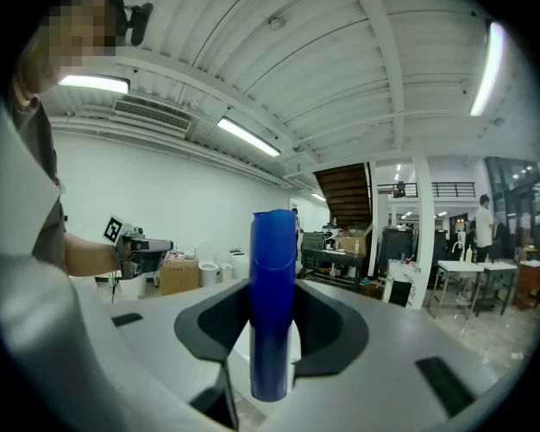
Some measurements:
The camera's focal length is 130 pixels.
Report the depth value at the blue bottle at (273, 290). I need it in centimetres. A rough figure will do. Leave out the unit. 9
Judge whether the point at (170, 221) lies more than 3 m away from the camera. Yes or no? no
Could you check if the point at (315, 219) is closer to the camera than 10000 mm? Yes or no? yes
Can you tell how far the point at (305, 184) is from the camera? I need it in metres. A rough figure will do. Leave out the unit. 3.93
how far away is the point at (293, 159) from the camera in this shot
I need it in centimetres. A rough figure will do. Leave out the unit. 292
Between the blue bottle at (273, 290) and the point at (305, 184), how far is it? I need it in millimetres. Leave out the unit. 4131
